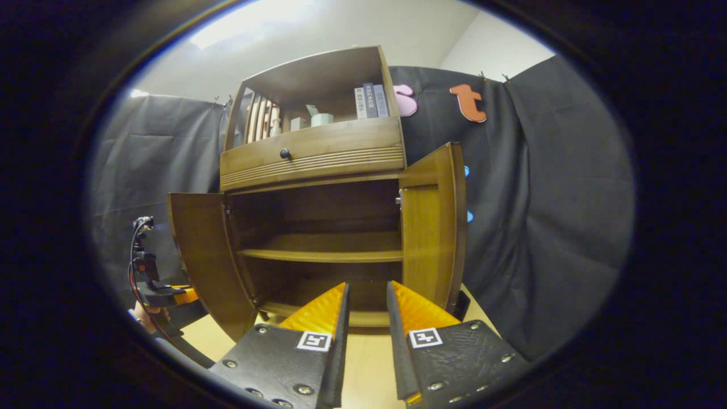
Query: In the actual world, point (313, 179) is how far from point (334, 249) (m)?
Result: 0.267 meters
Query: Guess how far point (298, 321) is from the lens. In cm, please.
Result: 8.3 centimeters
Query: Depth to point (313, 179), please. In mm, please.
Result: 418 millimeters
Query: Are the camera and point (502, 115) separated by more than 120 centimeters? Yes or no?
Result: No
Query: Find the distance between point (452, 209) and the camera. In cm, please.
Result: 12.3 centimeters
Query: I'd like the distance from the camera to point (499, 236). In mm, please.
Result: 708 millimeters
